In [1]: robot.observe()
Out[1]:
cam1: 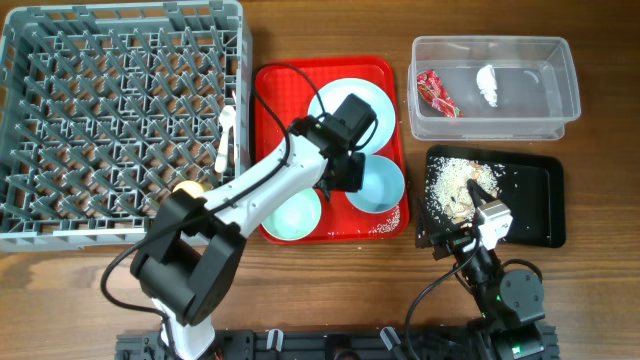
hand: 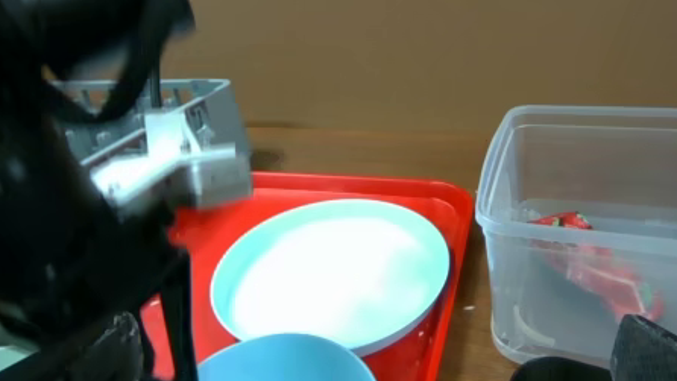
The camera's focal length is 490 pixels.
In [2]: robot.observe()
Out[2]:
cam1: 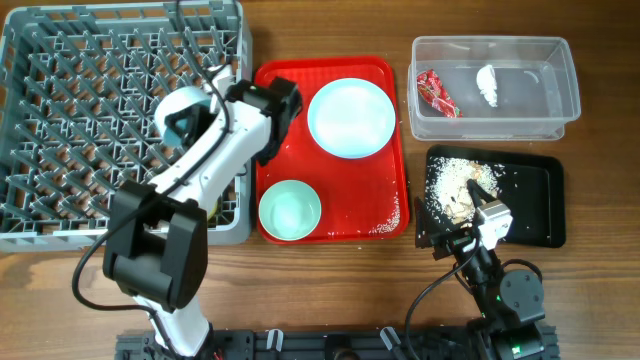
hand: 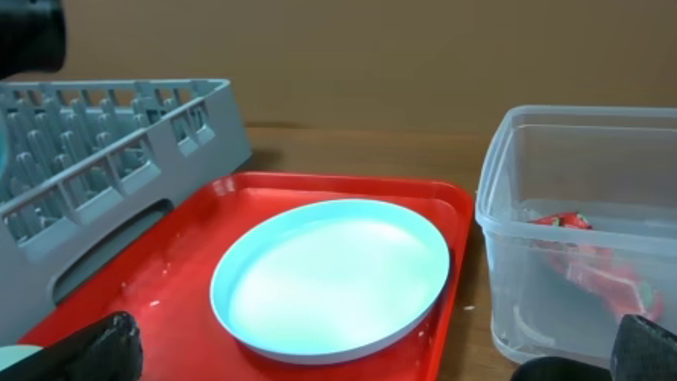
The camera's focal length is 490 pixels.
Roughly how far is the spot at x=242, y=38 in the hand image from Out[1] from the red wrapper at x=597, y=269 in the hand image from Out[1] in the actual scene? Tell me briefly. Roughly 0.569 metres in a straight line.
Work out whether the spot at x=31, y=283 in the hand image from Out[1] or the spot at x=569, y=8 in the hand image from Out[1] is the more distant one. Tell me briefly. That would be the spot at x=569, y=8 in the hand image from Out[1].
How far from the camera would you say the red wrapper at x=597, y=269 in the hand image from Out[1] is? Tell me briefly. That's 0.251 metres.
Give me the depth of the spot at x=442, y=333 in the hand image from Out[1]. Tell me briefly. Roughly 0.319 metres from the viewpoint.
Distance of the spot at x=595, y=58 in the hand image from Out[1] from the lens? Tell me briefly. The camera is 0.508 metres from the spot at x=595, y=58 in the hand image from Out[1].
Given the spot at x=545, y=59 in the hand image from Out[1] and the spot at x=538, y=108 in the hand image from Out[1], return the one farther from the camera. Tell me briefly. I think the spot at x=545, y=59 in the hand image from Out[1].
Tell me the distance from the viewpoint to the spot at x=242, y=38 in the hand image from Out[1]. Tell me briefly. Depth: 0.684 metres.
